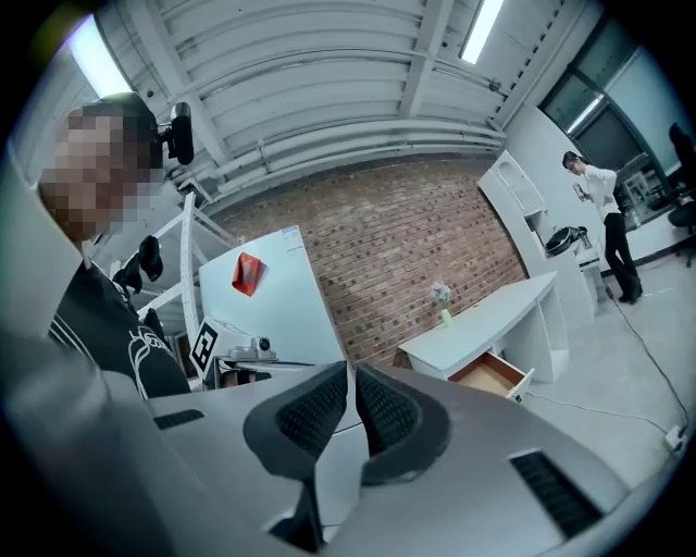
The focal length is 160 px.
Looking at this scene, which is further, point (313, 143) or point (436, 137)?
point (436, 137)

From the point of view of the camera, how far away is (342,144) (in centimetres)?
138.6

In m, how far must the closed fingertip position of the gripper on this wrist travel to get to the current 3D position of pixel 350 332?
1.18

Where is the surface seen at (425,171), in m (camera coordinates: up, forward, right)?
(1.268, 1.686, 0.917)

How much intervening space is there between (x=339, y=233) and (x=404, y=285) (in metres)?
0.71

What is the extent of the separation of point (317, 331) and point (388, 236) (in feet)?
3.65

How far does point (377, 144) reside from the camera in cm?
146.4

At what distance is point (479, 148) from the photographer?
1862 mm

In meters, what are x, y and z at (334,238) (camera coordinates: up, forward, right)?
(0.325, 1.408, -0.137)

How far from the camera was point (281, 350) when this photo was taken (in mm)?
575

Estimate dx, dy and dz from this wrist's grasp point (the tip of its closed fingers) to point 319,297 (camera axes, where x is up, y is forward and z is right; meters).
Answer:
(-0.033, 0.532, -0.115)

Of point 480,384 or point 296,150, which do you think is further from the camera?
point 296,150

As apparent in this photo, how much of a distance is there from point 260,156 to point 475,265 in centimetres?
226.1

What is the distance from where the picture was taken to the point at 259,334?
1.917 feet

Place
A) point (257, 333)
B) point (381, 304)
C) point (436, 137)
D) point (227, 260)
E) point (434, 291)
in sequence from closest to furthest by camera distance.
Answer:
point (257, 333) → point (227, 260) → point (434, 291) → point (381, 304) → point (436, 137)

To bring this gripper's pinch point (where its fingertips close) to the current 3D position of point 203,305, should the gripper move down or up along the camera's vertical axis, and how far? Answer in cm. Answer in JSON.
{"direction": "down", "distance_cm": 8.2}

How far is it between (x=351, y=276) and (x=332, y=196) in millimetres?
842

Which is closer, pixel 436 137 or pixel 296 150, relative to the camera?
pixel 296 150

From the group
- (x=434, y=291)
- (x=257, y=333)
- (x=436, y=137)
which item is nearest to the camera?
(x=257, y=333)

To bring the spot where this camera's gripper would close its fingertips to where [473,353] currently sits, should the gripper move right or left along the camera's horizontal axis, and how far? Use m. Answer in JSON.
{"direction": "right", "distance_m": 0.589}

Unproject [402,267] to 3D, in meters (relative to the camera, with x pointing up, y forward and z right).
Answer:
(0.076, 1.365, 0.453)

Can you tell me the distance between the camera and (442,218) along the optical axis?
1514 millimetres

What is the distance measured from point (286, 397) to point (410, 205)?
5.850 feet

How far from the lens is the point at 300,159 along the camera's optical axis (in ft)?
4.44

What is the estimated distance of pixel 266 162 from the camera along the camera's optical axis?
50.02 inches

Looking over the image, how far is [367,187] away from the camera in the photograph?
5.145 feet

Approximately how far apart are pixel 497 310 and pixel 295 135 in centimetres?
246.8
